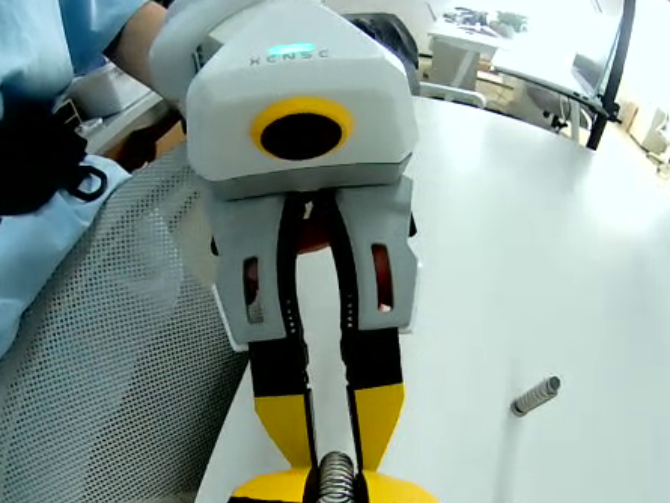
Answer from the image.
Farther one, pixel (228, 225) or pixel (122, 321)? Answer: Pixel (122, 321)
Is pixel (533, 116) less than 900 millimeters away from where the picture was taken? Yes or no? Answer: No
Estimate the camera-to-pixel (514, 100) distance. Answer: 2458 millimeters
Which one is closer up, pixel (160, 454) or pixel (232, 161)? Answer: Pixel (232, 161)
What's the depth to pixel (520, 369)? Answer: 230 millimeters
